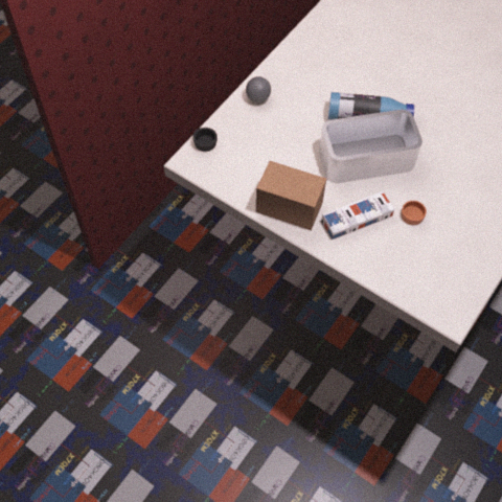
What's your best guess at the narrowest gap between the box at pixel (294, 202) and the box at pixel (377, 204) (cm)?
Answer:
0.8 cm
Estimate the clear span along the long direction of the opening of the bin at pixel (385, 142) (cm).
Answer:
13.1 cm
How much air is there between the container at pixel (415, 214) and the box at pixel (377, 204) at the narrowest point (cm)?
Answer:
1.2 cm
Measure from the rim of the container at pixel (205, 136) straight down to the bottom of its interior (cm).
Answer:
1.4 cm
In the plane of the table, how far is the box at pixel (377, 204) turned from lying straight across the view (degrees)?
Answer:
24 deg
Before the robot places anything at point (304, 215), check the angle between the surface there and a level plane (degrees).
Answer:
90 deg
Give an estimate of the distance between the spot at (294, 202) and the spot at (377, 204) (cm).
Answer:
13.5 cm
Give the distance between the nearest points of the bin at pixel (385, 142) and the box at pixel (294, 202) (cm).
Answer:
4.1 cm
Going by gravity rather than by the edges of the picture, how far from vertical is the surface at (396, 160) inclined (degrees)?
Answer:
0 deg
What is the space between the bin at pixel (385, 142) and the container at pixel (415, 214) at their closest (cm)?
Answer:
6.1 cm
